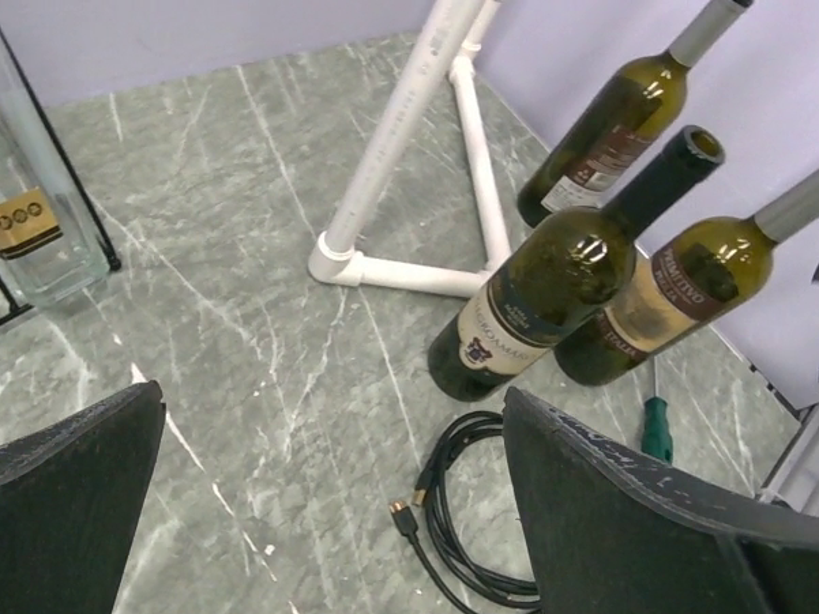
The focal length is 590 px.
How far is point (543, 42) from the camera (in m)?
0.779
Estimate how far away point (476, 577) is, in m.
0.461
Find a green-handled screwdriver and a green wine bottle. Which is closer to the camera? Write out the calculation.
Green-handled screwdriver: at (656, 425), depth: about 58.0 cm
Green wine bottle: at (707, 271), depth: about 45.0 cm
Depths: 45.0 < 58.0
Answer: green wine bottle
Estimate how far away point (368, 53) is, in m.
0.752
